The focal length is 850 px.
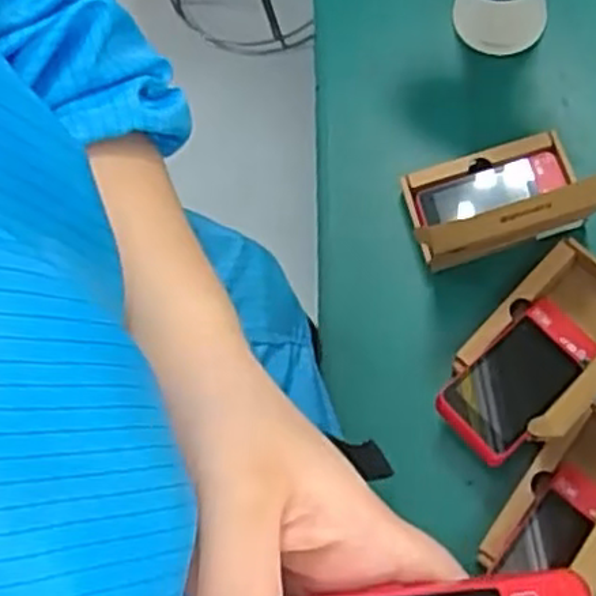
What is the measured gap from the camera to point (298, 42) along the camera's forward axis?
64.55 inches

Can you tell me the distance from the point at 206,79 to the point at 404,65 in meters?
1.059

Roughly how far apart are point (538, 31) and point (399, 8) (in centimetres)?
14.1

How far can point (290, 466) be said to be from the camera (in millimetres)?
281

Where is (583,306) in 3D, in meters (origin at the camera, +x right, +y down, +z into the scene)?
(0.218, 0.007, 0.635)

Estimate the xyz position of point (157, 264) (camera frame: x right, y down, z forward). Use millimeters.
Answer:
(-51, -14, 330)

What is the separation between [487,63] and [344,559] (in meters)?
0.544

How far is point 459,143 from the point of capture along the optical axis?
2.336ft

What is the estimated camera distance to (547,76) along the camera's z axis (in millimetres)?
711

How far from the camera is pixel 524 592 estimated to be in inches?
10.12

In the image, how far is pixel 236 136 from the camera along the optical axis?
1.788m

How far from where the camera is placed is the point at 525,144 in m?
0.668

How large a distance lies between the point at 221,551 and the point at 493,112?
540 mm

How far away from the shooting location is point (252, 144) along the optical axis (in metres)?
1.786

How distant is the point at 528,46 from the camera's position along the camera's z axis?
0.719 meters

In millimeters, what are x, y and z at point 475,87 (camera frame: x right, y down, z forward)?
(155, -185, 719)
